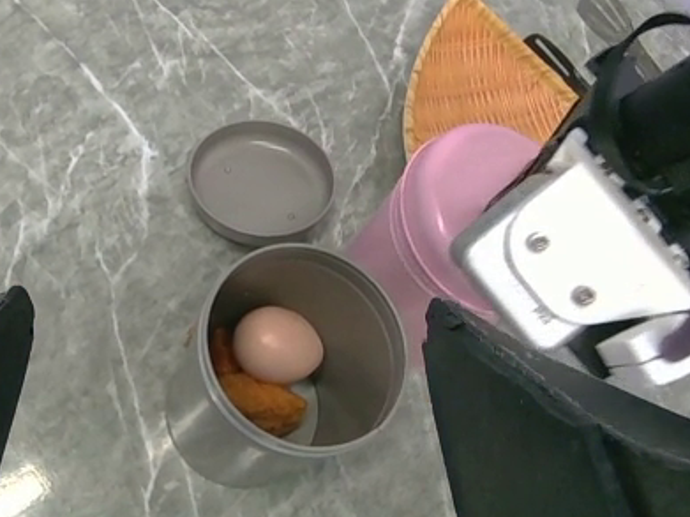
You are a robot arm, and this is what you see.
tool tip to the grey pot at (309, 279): 9.9 inches
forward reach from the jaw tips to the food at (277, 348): 5.1 inches
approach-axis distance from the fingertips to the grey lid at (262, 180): 11.6 inches
